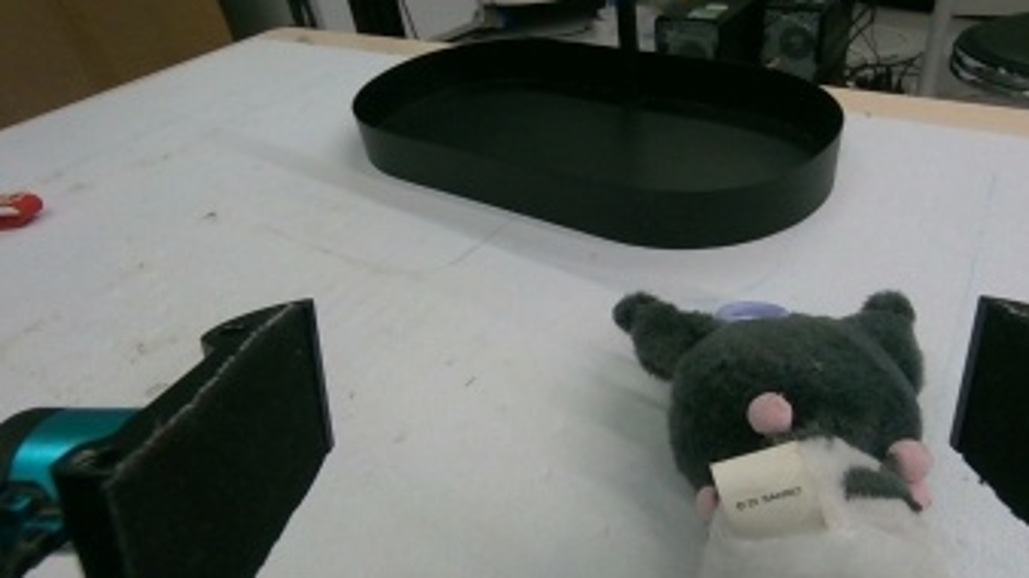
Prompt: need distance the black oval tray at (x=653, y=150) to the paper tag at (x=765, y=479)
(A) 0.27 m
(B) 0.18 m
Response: A

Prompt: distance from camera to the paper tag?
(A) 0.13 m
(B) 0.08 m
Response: A

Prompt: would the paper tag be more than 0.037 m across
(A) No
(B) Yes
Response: A

